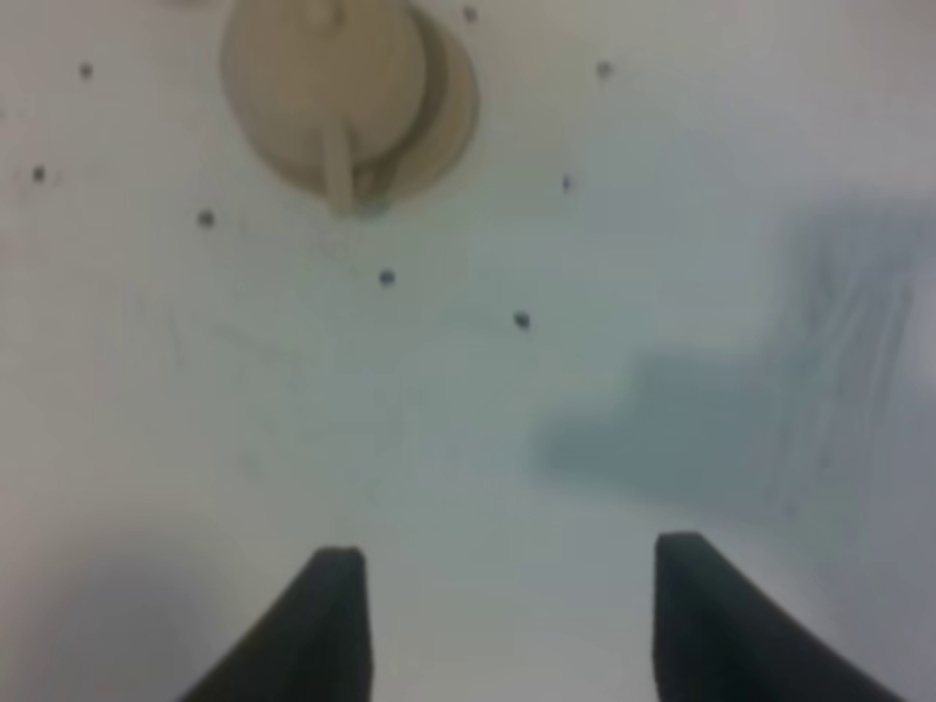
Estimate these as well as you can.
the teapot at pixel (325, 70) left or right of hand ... left
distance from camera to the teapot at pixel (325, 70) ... 35.7 centimeters
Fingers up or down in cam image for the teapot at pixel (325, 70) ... up
